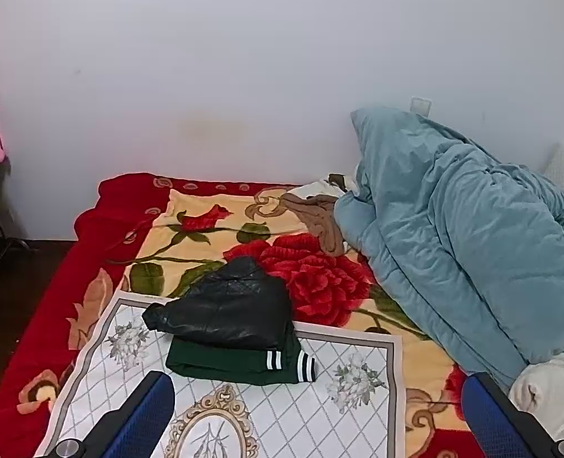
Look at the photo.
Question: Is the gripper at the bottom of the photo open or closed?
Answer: The gripper is open.

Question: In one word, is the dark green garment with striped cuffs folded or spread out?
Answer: Folded

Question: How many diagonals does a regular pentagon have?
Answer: A regular pentagon has five diagonals.

Question: Camera-to-spot at (x=389, y=70) range? I need it in mm. A rough figure will do. Tell me briefly.
Answer: Looks like 1084 millimetres.

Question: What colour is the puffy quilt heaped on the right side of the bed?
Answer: Light blue

Question: How far away does the spot near (x=549, y=392) sit from the point where this was shot? I need it in mm. A rough figure will do. Tell me briefly.
Answer: That's 634 millimetres.

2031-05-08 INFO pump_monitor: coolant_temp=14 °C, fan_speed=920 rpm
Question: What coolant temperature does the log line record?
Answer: 14 °C

